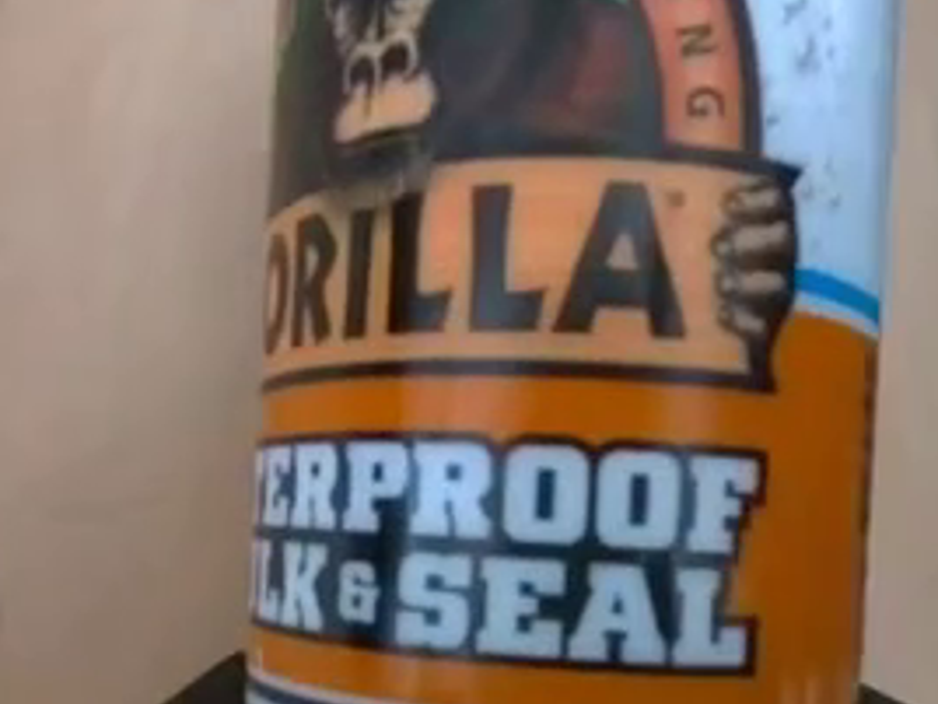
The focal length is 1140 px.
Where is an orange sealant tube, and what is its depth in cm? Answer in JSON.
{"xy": [586, 43], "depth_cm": 6.8}
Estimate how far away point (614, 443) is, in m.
0.068
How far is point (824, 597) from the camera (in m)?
0.073
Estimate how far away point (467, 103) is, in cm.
6.9
